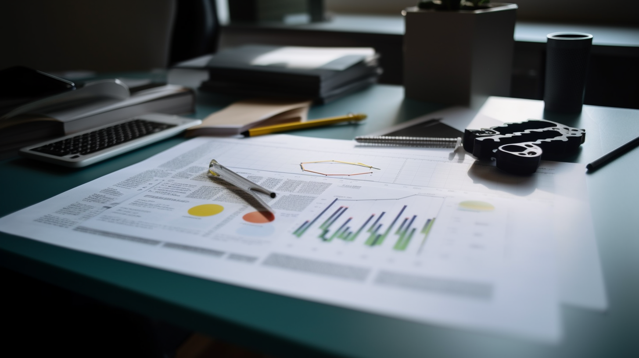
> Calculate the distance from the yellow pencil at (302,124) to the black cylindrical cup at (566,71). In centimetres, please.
35.5 cm
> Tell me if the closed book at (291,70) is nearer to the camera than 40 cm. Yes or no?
no
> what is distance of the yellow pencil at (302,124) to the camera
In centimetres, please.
86.8 cm
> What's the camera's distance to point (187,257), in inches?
22.3 in
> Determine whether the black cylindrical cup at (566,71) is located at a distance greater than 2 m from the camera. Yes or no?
no
